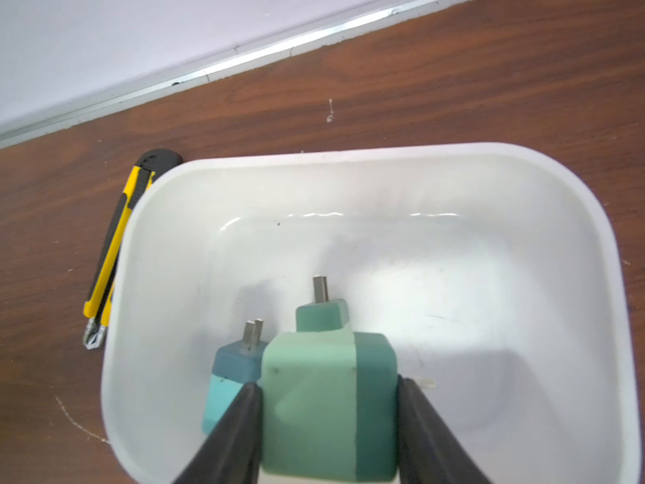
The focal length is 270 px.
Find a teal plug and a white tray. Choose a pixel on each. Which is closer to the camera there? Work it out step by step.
Teal plug: pixel (238, 357), depth ≈ 15.8 cm
White tray: pixel (461, 240), depth ≈ 18.1 cm
Depths: 15.8 < 18.1
Answer: teal plug
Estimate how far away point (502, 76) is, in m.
0.217
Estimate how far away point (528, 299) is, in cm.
15.6
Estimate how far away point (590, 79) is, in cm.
20.3
